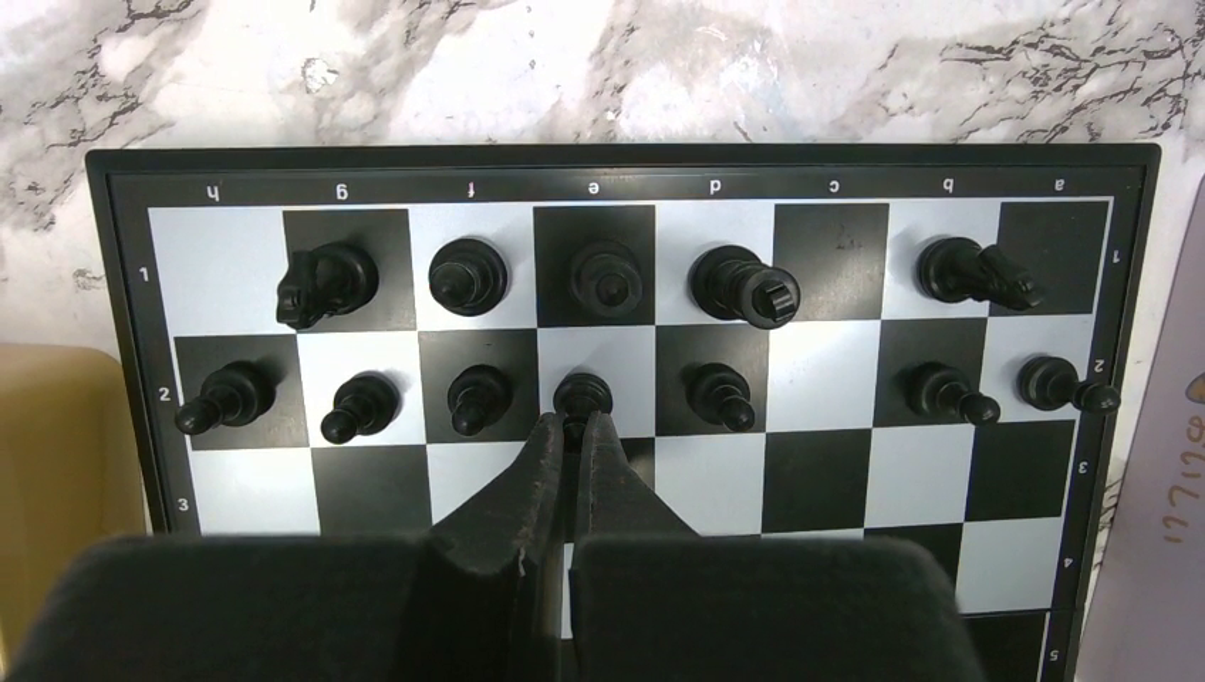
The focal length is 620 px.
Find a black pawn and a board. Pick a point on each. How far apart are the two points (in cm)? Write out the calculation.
Black pawn: pixel (236, 397), depth ~ 15.6 cm
Board: pixel (847, 468), depth ~ 17.9 cm
Offset in the image plane ~ 16.6 cm
Depth offset = 17.9 - 15.6 = 2.3 cm
Straight-line distance = sqrt(offset in the image plane**2 + depth offset**2) = sqrt(16.6**2 + 2.3**2) = 16.8 cm
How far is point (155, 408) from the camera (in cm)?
16.3
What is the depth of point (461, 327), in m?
0.163
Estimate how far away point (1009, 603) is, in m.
0.193
